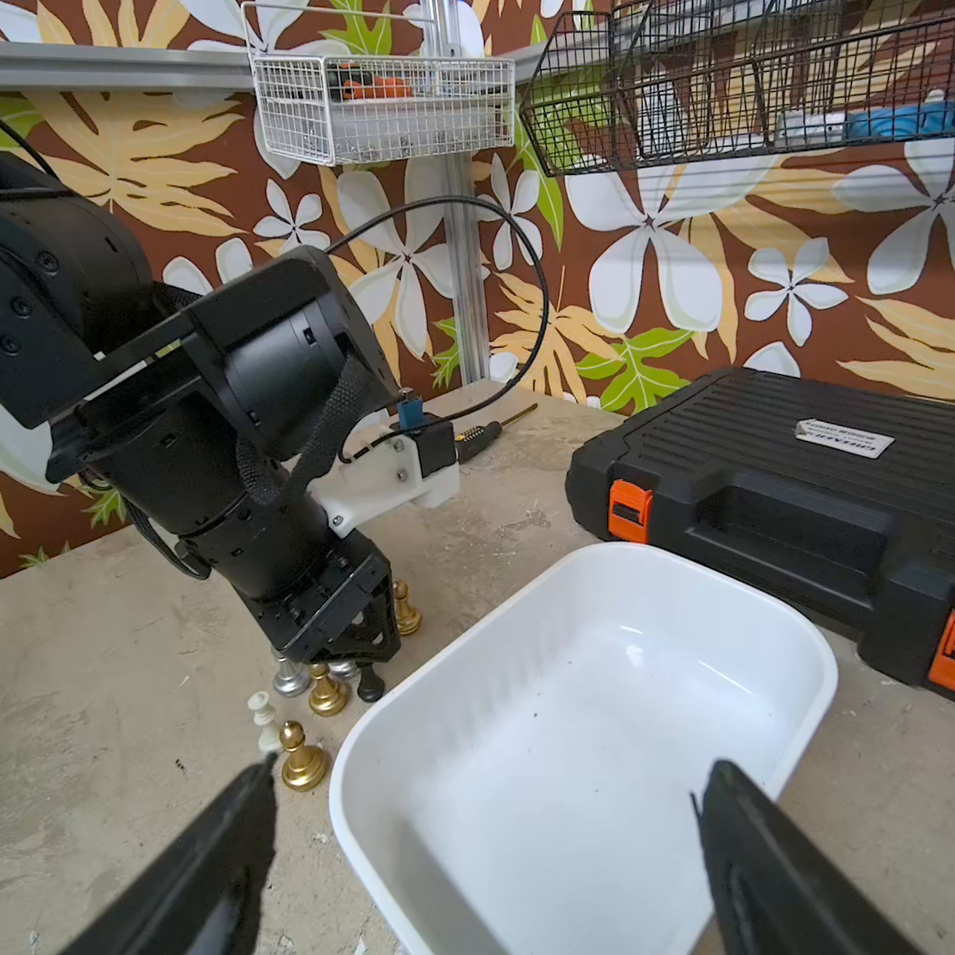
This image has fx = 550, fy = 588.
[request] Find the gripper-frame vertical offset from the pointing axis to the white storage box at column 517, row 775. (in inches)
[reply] 7.4 inches down.
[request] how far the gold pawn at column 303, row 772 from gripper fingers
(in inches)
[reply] Around 10.5 inches.
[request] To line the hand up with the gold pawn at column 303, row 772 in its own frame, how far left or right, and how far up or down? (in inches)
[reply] 4.2 inches left, 7.6 inches down.
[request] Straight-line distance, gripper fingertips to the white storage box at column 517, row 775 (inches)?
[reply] Around 9.3 inches.
